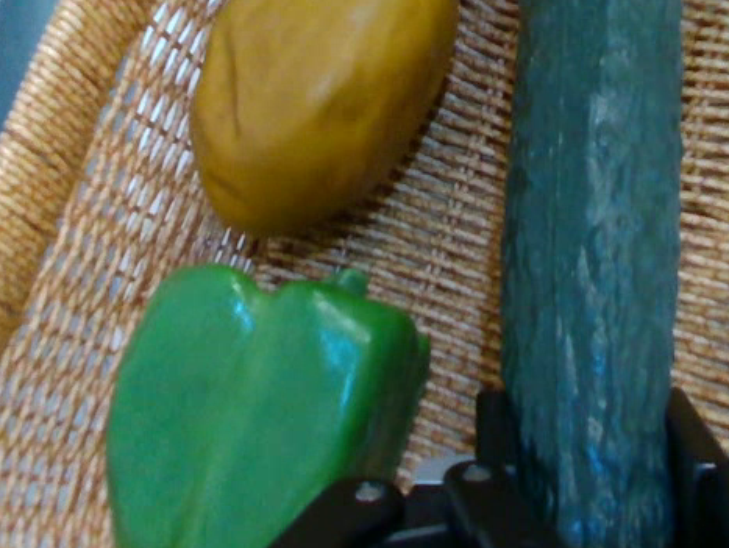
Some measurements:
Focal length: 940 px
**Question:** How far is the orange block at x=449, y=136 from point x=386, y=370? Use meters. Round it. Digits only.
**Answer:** No orange block in view.

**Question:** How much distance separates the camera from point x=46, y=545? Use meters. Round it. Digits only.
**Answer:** 0.27

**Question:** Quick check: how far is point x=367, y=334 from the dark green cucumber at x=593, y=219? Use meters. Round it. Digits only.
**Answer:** 0.07

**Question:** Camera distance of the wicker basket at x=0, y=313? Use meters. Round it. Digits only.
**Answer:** 0.25

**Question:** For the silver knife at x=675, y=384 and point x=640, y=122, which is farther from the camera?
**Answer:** Can't see any silver knife.

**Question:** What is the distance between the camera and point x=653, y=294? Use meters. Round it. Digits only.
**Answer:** 0.16

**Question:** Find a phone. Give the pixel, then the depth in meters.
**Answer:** No phone visible.

